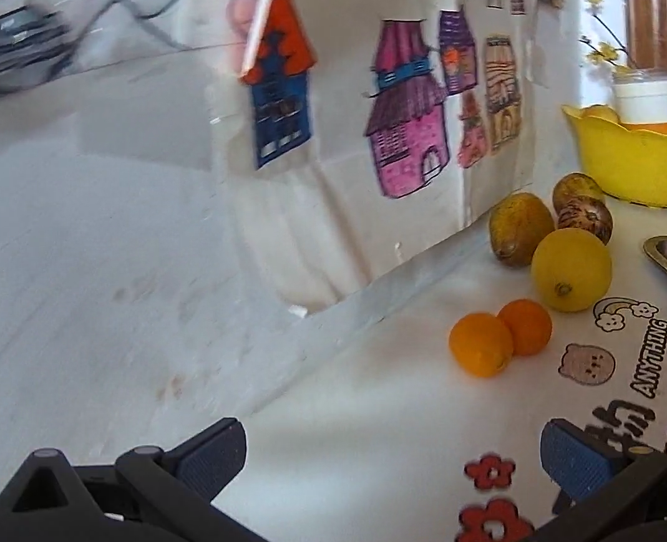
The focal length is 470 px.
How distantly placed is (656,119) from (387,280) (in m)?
0.38

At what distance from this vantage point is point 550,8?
17.08 inches

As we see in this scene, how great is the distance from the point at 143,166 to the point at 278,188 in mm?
68

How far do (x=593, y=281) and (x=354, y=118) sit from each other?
0.17m

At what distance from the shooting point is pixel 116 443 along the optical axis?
0.18 meters

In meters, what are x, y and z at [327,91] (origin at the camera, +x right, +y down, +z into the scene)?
(-0.005, -0.092, 0.226)

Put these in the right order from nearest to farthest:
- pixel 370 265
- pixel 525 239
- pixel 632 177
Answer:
pixel 370 265 < pixel 525 239 < pixel 632 177

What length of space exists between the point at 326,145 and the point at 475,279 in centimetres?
16.3

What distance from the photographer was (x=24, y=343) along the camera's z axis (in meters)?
0.14

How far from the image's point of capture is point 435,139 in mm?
297

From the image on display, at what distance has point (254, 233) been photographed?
208mm

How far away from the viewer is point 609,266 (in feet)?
0.85

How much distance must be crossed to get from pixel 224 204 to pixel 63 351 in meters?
0.09

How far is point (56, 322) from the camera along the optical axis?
15.4 centimetres

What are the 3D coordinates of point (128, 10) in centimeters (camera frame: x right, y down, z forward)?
(-8.2, -10.1, 14.6)

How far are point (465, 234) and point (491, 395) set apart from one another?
0.17m

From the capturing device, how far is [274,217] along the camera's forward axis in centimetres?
21.6

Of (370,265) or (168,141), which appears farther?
(370,265)

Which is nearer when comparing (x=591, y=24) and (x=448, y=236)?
(x=448, y=236)

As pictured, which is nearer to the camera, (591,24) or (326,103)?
(326,103)

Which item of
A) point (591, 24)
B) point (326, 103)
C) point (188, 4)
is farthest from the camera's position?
point (591, 24)

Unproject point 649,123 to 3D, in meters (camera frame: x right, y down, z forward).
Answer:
(0.340, -0.174, 0.407)

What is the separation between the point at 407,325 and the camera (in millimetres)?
288
